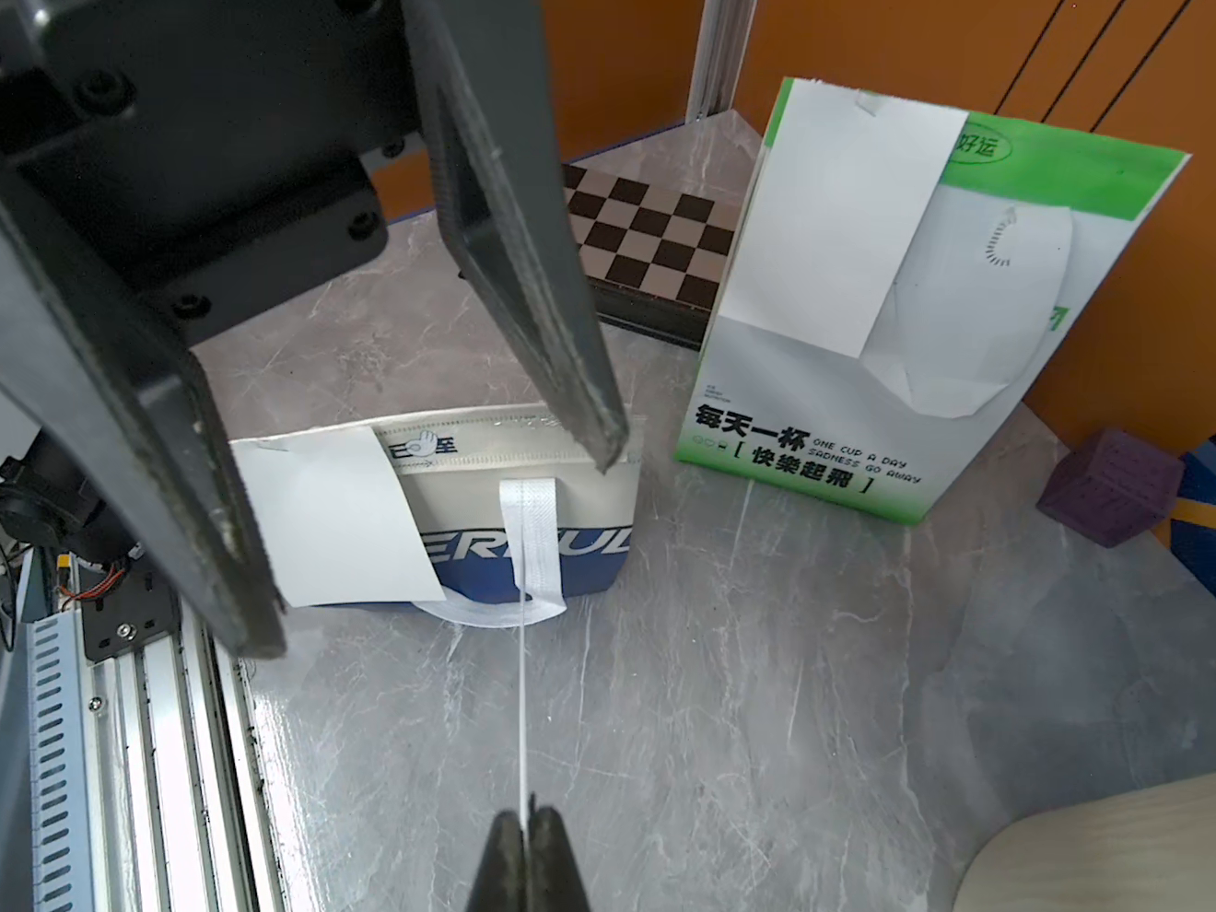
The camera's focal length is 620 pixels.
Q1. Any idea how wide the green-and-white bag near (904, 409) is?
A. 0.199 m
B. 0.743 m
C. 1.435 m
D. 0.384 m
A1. A. 0.199 m

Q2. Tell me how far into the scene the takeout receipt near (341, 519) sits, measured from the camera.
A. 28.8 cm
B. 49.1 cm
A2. A. 28.8 cm

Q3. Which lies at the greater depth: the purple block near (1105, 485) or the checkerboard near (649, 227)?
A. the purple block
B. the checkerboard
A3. B. the checkerboard

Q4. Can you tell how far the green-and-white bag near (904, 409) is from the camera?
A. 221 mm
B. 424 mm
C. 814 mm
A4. B. 424 mm

